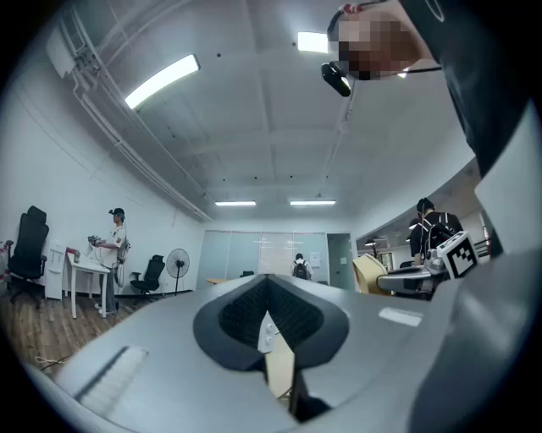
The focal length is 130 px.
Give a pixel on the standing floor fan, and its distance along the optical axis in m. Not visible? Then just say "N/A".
column 177, row 267, 2.84 metres

